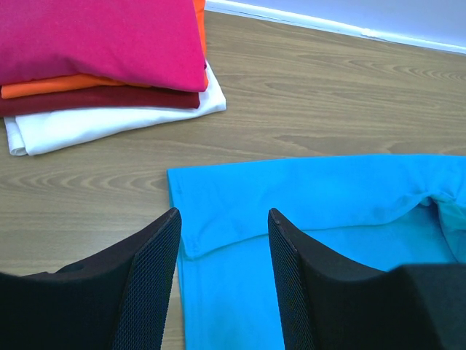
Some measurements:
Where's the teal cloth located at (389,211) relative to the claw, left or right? right
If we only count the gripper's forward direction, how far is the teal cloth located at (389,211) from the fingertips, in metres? 0.139 metres
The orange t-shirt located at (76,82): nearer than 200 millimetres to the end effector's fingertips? no
